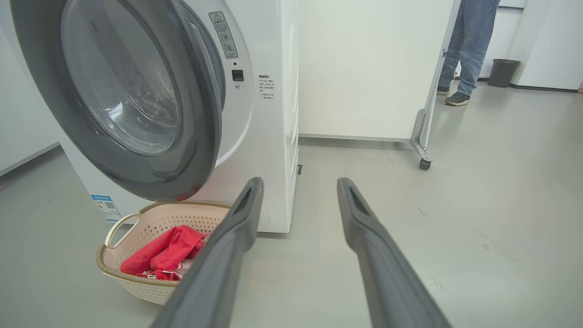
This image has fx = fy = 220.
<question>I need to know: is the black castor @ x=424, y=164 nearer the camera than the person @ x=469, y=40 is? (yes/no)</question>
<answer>yes</answer>
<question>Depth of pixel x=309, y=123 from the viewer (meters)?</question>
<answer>Its depth is about 1.098 meters.</answer>
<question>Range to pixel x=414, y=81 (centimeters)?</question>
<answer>Close to 92.8 centimeters.</answer>
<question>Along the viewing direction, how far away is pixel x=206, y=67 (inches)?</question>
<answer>Around 11.1 inches.</answer>
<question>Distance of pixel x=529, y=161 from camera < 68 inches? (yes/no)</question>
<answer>yes</answer>
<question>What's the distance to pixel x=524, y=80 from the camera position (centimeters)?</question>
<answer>230.2 centimeters, roughly.</answer>
